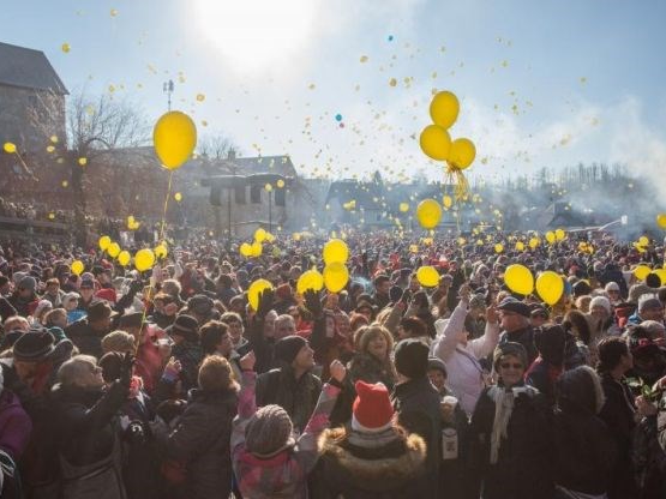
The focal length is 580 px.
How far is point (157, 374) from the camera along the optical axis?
16.1ft

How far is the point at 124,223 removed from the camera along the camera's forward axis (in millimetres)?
31446

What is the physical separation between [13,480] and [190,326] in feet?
8.37

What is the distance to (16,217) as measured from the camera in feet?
80.0

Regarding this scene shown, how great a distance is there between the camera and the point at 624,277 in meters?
12.8

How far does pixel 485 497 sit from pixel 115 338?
9.84 feet

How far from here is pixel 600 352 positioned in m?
3.66

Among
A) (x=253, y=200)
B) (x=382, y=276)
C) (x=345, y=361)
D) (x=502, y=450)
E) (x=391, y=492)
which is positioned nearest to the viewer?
(x=391, y=492)

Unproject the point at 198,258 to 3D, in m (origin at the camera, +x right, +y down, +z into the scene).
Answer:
(-4.39, 0.30, 18.82)

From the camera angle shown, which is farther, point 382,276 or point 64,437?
point 382,276

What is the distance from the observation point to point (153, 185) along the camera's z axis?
114 feet

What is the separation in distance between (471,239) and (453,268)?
2797 cm

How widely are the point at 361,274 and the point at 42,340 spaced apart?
1149cm

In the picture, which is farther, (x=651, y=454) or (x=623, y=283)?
(x=623, y=283)

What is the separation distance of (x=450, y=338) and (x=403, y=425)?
59.3 inches

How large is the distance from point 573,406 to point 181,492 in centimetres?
247

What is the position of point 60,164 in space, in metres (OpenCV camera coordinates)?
(-14.55, -4.52, 30.74)

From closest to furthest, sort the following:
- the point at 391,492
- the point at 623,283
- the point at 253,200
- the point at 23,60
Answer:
the point at 391,492 → the point at 623,283 → the point at 253,200 → the point at 23,60

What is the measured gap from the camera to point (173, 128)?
504 cm

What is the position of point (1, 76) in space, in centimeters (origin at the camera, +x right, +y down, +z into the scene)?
(-3329, -1743, 5781)

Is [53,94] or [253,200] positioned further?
[53,94]

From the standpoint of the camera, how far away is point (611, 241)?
29795mm

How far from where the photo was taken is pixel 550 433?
128 inches
